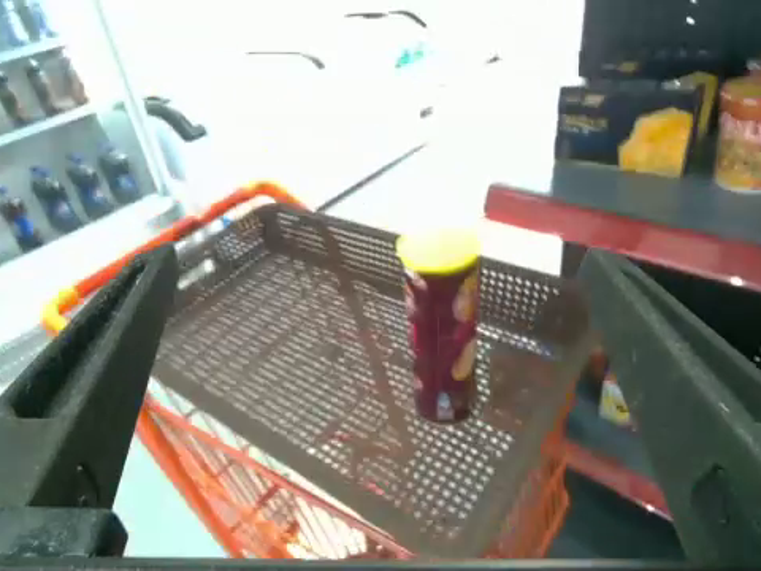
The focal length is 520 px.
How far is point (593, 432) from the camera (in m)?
0.826
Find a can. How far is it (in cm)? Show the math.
Pixel: (438, 254)
Edges: (409, 331), (475, 323)
Size in the image = sqrt((475 - 409)^2 + (331 - 323)^2) = 66 px
True size ≈ 5.8 cm
Depth = focal length * true size / size in the image = 520 * 5.8 / 66 = 45.7 cm
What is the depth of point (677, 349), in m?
0.092
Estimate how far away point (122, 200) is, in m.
1.975
